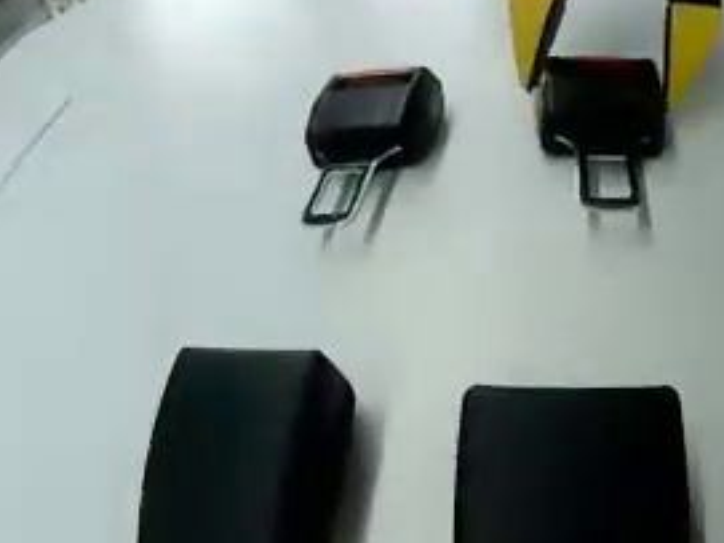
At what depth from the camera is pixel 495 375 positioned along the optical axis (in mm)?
157

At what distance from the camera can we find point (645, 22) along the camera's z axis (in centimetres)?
27.2

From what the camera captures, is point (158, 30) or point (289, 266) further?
point (158, 30)

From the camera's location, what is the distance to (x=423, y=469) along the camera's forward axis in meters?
0.146

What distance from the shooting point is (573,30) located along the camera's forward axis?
277 mm

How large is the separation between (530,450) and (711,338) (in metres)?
0.080

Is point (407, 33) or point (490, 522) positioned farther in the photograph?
point (407, 33)

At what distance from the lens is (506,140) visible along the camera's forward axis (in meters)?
0.225

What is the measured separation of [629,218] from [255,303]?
13.6 cm

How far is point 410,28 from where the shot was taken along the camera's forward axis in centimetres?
31.8

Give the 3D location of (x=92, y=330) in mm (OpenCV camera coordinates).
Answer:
(-121, 20, 229)

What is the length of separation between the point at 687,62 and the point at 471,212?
11.0cm

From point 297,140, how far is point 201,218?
0.057 m

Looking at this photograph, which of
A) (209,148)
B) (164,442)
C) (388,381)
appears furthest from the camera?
(209,148)

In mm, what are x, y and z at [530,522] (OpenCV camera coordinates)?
(31, 49, 98)

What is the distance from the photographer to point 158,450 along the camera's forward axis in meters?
0.143

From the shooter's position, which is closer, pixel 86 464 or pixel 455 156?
pixel 86 464

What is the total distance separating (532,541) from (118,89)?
431 mm

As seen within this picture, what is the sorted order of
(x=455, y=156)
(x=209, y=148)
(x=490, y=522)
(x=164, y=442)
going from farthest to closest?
(x=209, y=148) → (x=455, y=156) → (x=164, y=442) → (x=490, y=522)

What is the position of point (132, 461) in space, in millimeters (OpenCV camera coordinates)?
(-84, 60, 180)

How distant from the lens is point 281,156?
0.261 m

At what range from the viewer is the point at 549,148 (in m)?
0.209

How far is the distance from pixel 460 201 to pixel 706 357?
0.104 meters
